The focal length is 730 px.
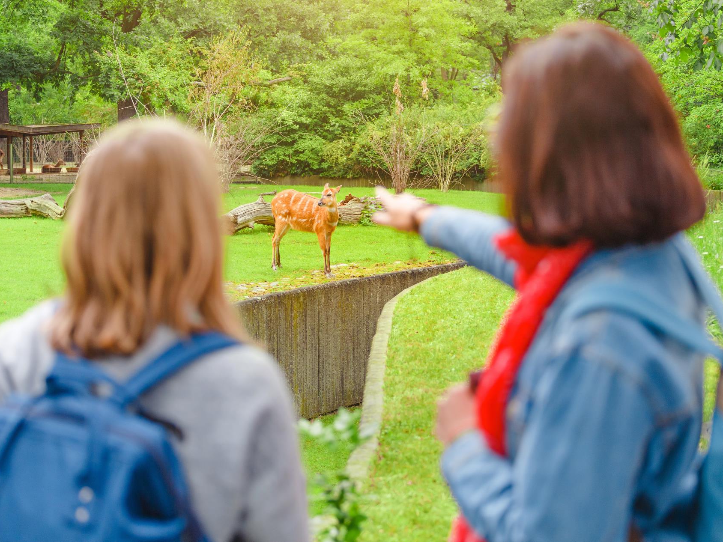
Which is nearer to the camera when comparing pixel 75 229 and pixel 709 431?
pixel 75 229

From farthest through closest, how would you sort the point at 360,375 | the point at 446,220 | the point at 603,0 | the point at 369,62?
1. the point at 603,0
2. the point at 369,62
3. the point at 360,375
4. the point at 446,220

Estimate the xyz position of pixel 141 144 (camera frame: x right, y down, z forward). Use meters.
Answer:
(-0.34, -0.20, 1.12)

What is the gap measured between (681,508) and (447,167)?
16760 millimetres

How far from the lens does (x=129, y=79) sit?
19.5 meters

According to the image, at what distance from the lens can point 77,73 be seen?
28965 mm

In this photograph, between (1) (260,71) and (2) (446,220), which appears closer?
(2) (446,220)

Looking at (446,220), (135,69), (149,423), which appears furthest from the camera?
(135,69)

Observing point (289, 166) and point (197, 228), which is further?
point (289, 166)

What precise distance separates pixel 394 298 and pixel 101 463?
795 centimetres

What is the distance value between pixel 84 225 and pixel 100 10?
24.0 meters

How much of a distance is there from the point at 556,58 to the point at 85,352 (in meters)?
0.82

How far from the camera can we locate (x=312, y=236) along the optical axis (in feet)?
45.8

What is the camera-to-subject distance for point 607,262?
101cm

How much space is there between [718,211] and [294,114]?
14950 mm

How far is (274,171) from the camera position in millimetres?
25390

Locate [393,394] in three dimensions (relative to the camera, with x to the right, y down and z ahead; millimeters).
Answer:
(235, 907, 5348)

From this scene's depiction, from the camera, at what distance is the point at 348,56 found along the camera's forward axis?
24.5 meters

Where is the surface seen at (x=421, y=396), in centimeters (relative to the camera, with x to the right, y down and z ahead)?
(44, 92, 531)

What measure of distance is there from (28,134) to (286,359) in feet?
58.3

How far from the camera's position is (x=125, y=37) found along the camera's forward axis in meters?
20.9

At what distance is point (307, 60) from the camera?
24.9 m

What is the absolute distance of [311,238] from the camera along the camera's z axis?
13586 mm
